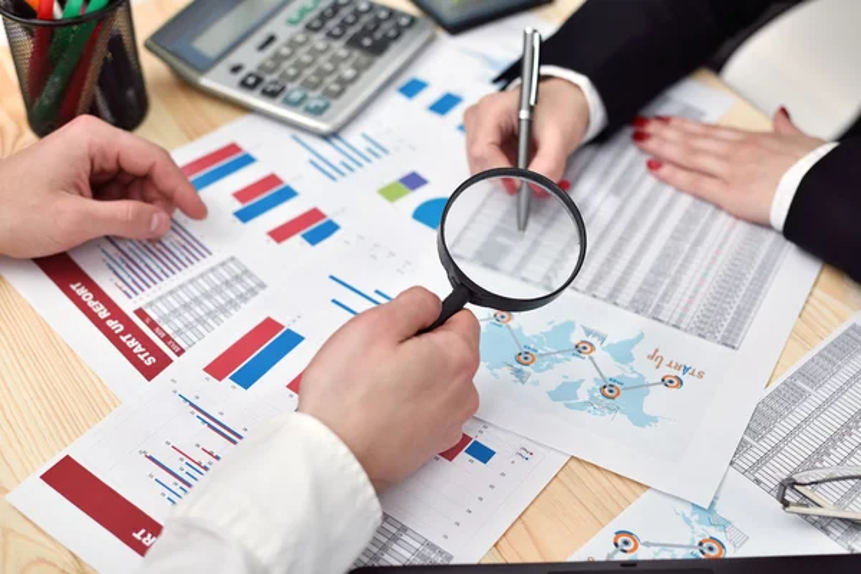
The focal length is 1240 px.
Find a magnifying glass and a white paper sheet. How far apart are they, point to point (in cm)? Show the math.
Magnifying glass: at (505, 247), depth ≈ 73.0 cm
White paper sheet: at (251, 396), depth ≈ 65.5 cm
Gap in the image plane ≈ 16.1 cm
Depth gap = 73.0 - 65.5 = 7.5 cm
Straight-line distance = sqrt(gap in the image plane^2 + depth gap^2) = sqrt(16.1^2 + 7.5^2) = 17.8 cm
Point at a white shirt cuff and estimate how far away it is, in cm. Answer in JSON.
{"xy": [587, 92], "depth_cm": 79.8}
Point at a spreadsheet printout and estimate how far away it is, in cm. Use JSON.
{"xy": [639, 319], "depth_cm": 70.1}
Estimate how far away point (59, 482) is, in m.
0.62
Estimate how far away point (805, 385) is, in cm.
67.4
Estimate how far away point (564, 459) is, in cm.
63.9
